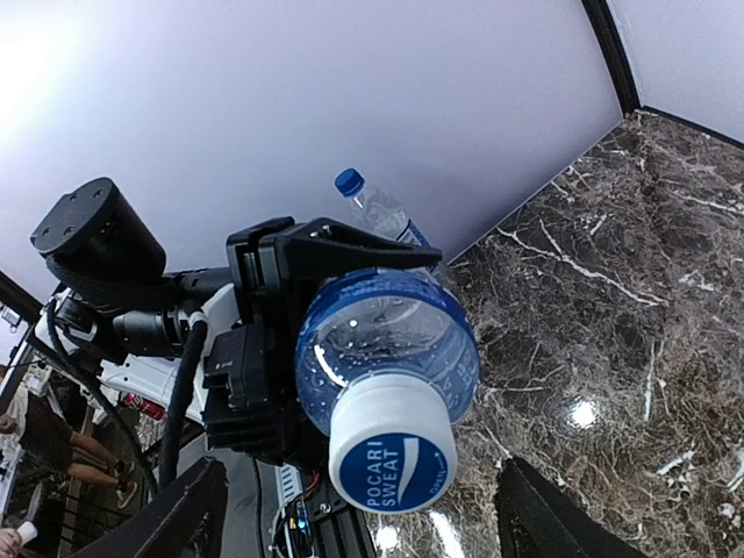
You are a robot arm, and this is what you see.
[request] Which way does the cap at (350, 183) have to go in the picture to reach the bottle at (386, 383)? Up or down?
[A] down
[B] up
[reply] A
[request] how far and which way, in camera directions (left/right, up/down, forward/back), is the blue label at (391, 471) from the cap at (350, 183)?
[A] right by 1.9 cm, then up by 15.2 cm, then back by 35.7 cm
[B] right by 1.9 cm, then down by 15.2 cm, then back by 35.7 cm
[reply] B
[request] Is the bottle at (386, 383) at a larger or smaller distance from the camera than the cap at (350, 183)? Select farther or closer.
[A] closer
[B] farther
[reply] A
